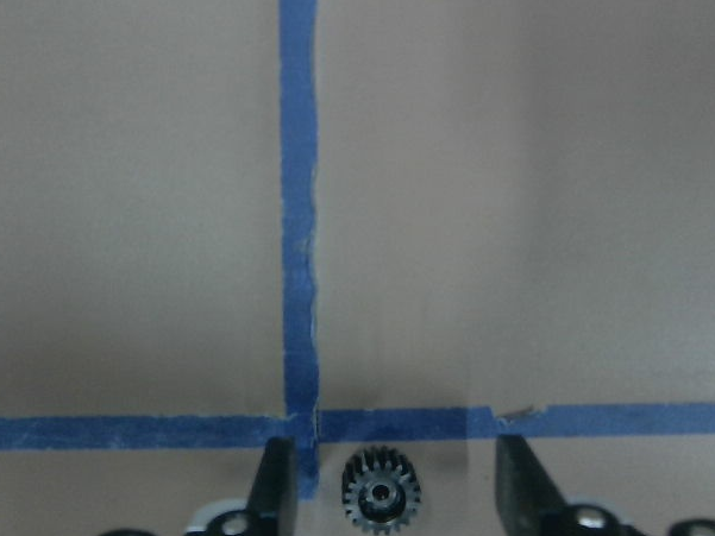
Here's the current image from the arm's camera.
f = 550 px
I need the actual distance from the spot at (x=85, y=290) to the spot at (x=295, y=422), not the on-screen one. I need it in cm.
6.6 cm

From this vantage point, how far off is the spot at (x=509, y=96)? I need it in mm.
141 mm

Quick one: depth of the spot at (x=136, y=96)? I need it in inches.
5.4 in

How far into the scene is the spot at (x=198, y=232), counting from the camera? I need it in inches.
5.6 in

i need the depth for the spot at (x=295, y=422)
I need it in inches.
5.9 in

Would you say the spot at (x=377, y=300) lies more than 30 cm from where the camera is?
No

